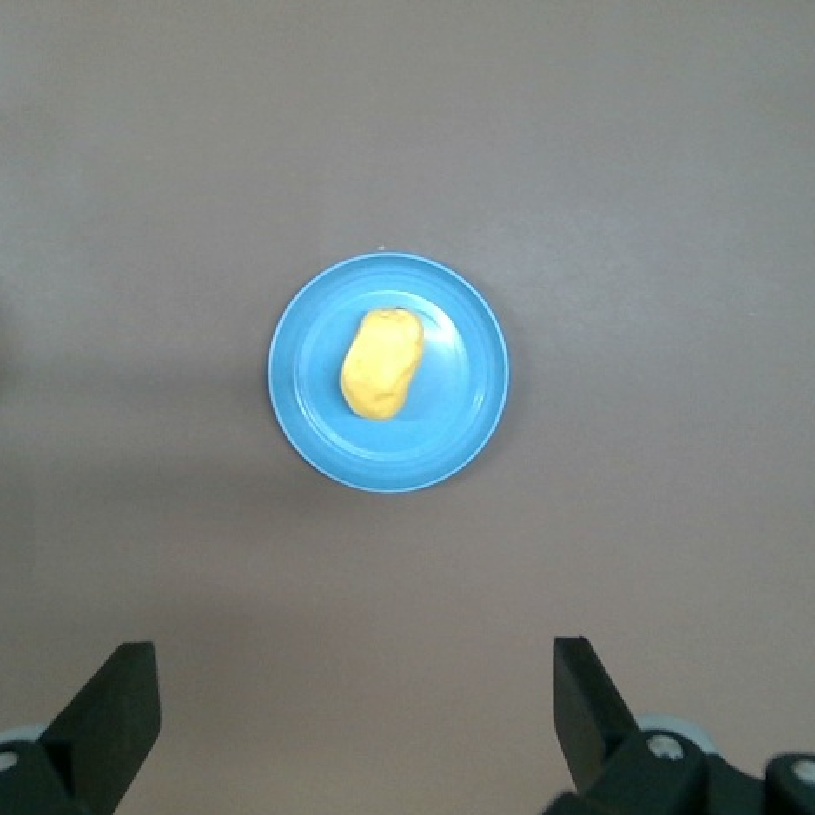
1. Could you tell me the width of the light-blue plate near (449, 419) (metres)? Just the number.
0.198
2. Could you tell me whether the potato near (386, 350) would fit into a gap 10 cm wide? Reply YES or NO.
YES
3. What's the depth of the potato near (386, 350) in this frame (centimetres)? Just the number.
52.3
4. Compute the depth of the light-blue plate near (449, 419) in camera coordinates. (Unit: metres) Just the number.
0.570
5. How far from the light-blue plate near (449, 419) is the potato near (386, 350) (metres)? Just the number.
0.089
